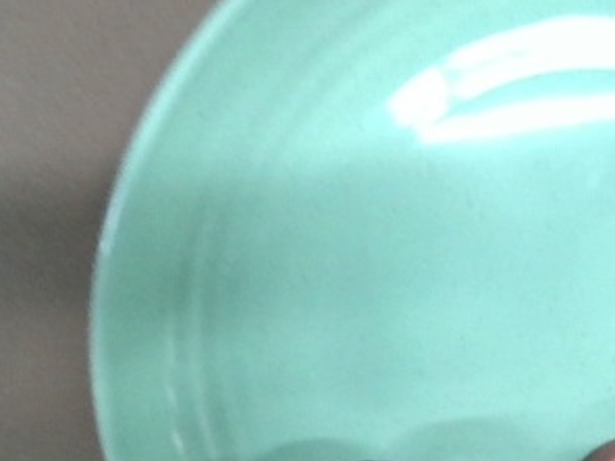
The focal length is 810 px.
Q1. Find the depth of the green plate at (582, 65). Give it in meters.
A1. about 0.16 meters

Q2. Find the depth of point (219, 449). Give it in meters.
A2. about 0.17 meters

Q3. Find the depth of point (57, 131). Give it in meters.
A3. about 0.18 meters

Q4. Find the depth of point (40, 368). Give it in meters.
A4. about 0.18 meters

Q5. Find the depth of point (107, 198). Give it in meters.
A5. about 0.18 meters

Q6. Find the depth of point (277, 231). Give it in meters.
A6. about 0.17 meters

